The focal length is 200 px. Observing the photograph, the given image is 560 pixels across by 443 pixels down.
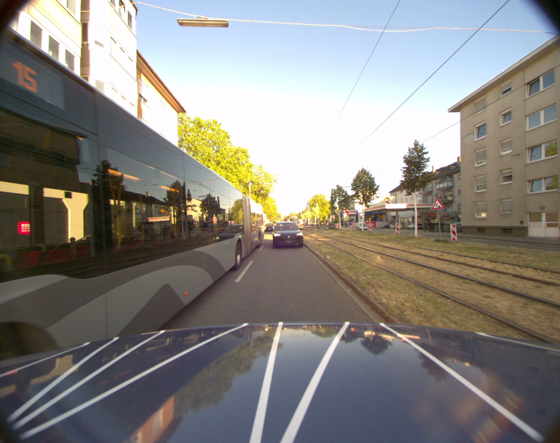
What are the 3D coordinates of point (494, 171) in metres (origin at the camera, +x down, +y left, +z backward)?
(-5.00, -20.47, -18.86)

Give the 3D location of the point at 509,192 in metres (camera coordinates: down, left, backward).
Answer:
(-2.78, -20.56, -17.74)

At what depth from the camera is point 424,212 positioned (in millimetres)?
49210

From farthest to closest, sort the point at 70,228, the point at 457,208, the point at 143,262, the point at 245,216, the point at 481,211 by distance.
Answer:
the point at 457,208 → the point at 481,211 → the point at 245,216 → the point at 143,262 → the point at 70,228

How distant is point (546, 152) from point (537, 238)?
7366 mm

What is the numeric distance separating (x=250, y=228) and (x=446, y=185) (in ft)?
160

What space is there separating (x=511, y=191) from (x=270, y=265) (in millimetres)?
23499

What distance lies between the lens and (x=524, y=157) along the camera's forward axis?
16.6 metres

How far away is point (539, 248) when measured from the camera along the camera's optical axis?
1150 centimetres

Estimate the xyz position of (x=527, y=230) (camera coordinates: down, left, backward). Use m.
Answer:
(0.55, -20.71, -16.54)

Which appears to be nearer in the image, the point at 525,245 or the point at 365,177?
the point at 525,245

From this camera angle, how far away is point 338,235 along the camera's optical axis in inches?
909

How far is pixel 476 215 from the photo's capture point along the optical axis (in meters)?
20.8

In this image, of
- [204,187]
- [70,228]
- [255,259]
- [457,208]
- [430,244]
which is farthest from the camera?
[457,208]

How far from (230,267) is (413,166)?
15.8 m

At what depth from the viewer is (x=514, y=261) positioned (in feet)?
24.6

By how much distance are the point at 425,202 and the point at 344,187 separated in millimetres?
27430

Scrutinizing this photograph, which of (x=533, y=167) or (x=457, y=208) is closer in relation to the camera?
(x=533, y=167)

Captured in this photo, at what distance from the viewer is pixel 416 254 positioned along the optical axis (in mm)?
9549

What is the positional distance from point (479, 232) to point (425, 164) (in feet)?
42.1

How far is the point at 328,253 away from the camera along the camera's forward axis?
976cm

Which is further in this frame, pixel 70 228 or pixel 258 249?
pixel 258 249

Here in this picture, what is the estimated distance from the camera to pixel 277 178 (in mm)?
46453
